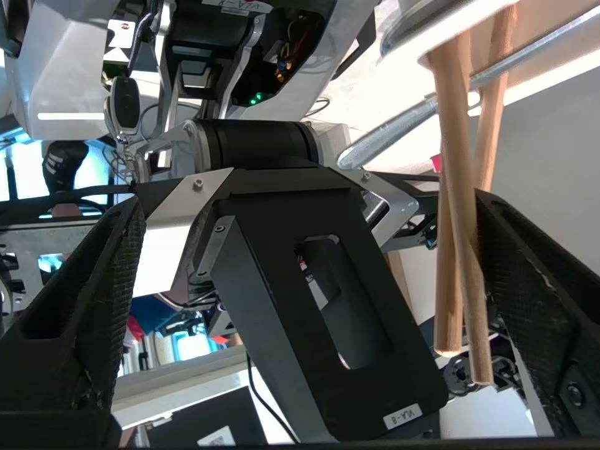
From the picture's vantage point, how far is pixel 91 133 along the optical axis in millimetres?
742

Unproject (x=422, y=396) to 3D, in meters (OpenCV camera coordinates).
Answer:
(0.105, 0.150, 0.362)

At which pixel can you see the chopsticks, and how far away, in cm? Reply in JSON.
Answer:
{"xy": [459, 250], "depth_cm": 11.1}

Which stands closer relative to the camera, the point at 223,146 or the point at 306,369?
the point at 306,369

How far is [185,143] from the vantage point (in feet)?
1.610

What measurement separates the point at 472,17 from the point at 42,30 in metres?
0.566

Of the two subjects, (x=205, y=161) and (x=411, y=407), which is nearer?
(x=411, y=407)

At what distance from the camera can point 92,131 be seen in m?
0.731

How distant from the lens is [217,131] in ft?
1.538

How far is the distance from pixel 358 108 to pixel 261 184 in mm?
1083

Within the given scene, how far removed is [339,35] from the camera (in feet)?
2.023

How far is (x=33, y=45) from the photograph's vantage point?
19.96 inches

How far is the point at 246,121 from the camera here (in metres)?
0.507

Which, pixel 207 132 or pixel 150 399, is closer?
pixel 207 132

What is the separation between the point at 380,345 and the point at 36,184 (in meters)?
1.494

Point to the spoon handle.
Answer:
[400,125]

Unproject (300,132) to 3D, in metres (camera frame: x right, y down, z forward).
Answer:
(-0.002, -0.120, 0.528)

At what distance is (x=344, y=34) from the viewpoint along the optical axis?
618 millimetres

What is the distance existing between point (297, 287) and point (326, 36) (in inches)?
16.64
